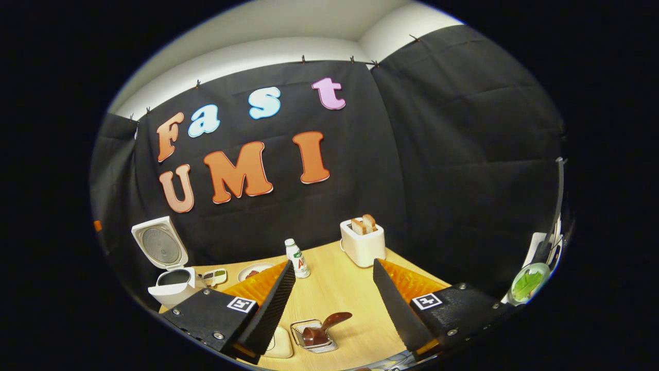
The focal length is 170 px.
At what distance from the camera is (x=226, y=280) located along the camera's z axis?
55.5 cm

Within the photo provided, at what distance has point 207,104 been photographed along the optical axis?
26.58 inches

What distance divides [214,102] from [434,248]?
1614mm

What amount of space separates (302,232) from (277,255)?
23.3 centimetres

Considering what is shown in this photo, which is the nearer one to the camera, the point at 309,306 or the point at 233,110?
the point at 309,306

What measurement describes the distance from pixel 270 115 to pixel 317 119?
0.268m

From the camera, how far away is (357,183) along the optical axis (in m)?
0.943

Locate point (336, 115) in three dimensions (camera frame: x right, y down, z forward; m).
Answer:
(0.037, -0.491, 0.879)

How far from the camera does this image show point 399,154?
910mm

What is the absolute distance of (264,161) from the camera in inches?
31.56

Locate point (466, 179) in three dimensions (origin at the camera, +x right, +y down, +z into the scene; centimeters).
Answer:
(59.5, -4.8, 54.6)

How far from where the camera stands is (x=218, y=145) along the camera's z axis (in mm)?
727

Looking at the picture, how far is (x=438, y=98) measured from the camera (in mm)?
568

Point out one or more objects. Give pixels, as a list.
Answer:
- wooden spoon [327, 325]

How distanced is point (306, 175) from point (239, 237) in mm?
558

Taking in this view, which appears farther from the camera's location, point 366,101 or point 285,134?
point 366,101

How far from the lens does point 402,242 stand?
97.3 cm

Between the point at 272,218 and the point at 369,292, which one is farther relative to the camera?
the point at 272,218
